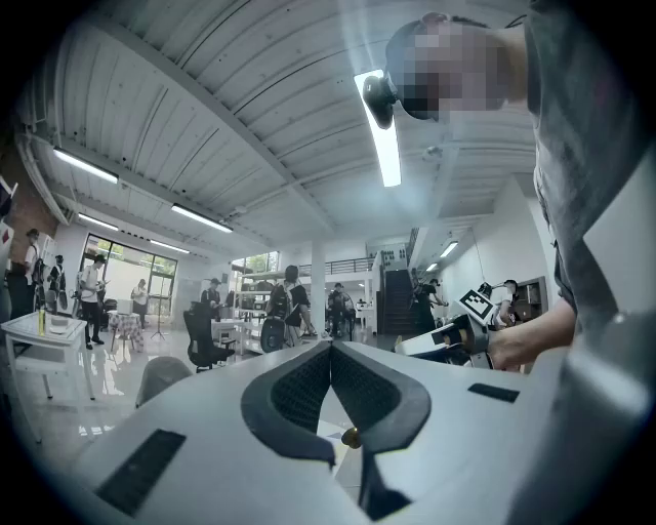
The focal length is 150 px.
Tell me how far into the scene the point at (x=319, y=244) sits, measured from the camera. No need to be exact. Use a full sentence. The point at (x=319, y=244) is at a depth of 3.51 meters.
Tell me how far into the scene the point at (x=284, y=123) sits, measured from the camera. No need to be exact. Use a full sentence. The point at (x=284, y=123) is at a depth of 1.31 meters.
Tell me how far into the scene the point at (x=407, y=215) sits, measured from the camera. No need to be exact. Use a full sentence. The point at (x=407, y=215) is at a depth of 2.97 meters.
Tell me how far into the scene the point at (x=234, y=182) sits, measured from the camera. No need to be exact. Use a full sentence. The point at (x=234, y=182) is at a depth of 2.15 meters.
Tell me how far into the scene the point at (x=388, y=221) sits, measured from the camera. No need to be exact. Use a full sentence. The point at (x=388, y=221) is at a depth of 3.09 meters.
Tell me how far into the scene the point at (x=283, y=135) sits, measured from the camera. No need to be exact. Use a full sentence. The point at (x=283, y=135) is at a depth of 1.46 meters.
